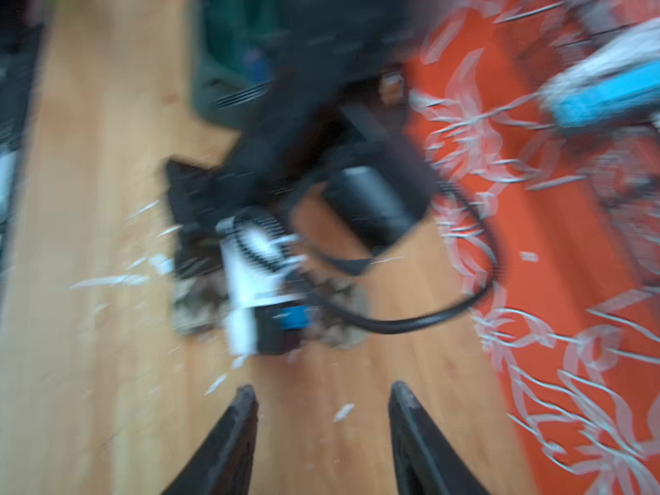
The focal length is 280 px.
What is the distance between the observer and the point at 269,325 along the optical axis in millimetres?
179

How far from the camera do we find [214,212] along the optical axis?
0.185 metres

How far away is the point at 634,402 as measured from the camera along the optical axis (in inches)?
18.26

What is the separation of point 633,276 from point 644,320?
0.214 feet

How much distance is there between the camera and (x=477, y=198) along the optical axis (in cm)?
65.4

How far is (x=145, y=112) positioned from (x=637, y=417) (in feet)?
2.686

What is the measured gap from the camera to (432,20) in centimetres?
15.1

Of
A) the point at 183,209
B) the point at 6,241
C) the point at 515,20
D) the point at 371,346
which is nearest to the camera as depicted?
the point at 183,209

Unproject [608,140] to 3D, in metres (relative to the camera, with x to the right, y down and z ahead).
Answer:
(0.483, -0.175, 0.487)

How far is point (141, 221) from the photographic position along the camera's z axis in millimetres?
264

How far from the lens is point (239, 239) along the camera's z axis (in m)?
0.186

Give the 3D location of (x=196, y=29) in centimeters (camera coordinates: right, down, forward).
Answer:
(-15.5, -23.7, 31.2)

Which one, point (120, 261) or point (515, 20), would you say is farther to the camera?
point (515, 20)

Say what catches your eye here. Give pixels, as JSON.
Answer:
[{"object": "sock", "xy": [340, 331]}]

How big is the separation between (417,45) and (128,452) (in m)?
0.324

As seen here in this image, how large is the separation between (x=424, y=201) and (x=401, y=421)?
0.120 metres

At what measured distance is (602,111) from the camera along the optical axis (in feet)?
1.277

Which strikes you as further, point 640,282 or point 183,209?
point 640,282
